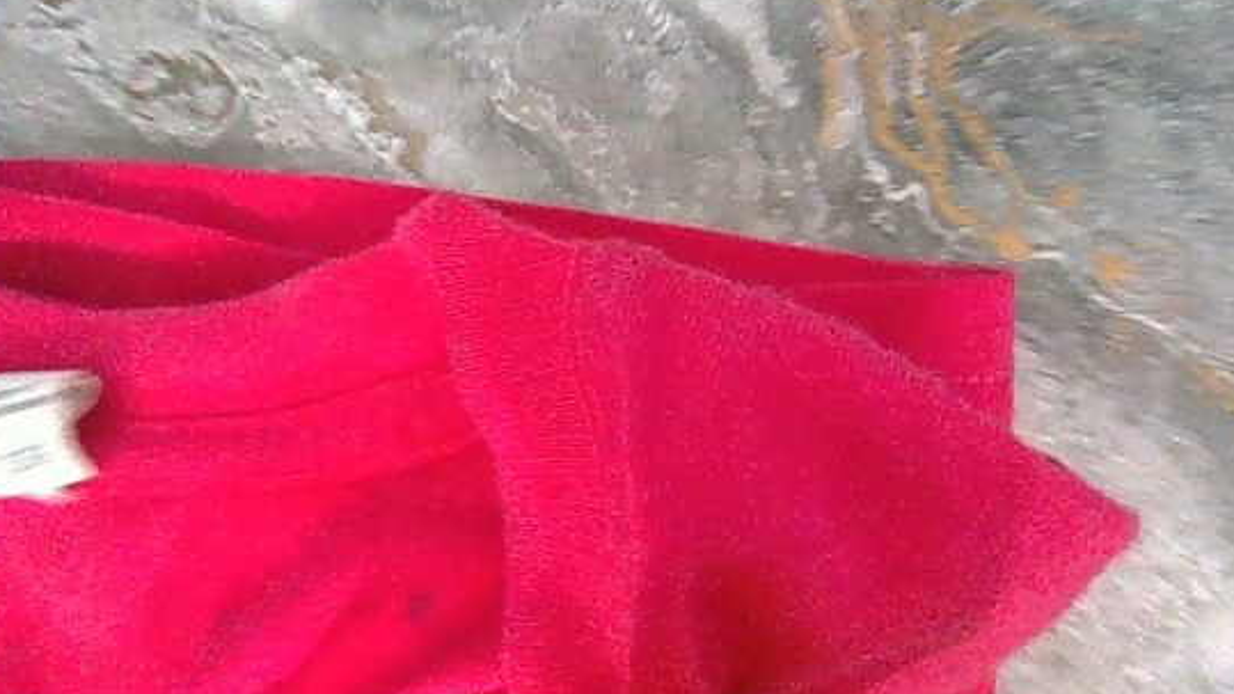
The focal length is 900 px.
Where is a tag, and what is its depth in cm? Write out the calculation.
Location: (14, 436)
Edges: (17, 372), (17, 498)
Span in pixels = 498 - 372 = 126 px
True span ≈ 1.9 cm
Depth = focal length · true span / span in pixels = 900 · 1.9 / 126 = 13.6 cm
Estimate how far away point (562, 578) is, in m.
0.113
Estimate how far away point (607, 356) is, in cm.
11.0
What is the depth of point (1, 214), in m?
0.147
